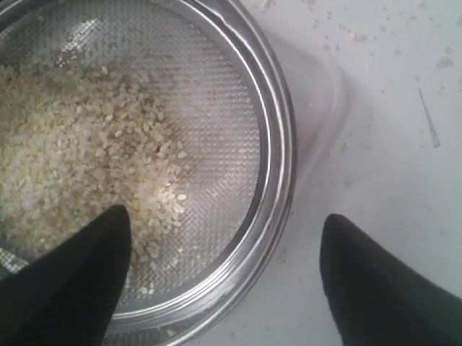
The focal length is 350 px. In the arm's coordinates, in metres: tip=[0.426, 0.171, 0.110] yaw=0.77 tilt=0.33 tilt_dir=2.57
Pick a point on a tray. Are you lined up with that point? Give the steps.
Tray: pixel (321, 109)
Spot straight below the gripper: (238, 203)
Error right in the image ≈ 0.049 m
Error up in the image ≈ 0.059 m
Image right, in the arm's axes = (cos(yaw), sin(yaw)) = (cos(0.77), sin(0.77)) = (0.718, 0.696)
Image up, in the arm's axes = (-sin(yaw), cos(yaw)) = (-0.696, 0.718)
Move = error right × image right + error up × image up = 0.049 × (0.718, 0.696) + 0.059 × (-0.696, 0.718) = (-0.006, 0.076) m
New position = tip + move = (0.426, 0.171) + (-0.006, 0.076) = (0.420, 0.247) m
Distance to move = √((-0.006)² + 0.076²) = 0.076 m
Lined up (within 0.02 m)? 0.076 ≥ 0.02, so no
